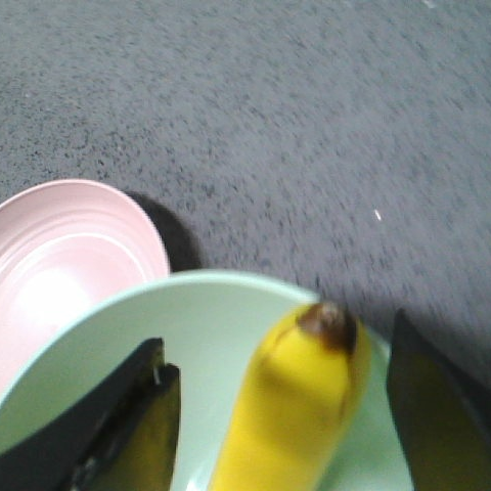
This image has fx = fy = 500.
| lateral correction for the plate at 67,242 | left |
| TCP lateral offset to the banana at 306,377 (centimeters) | right: 0.7 |
| the bowl at 213,316 left/right of gripper | left |
| the plate at 67,242 observed depth (centimeters) | 34.0 |
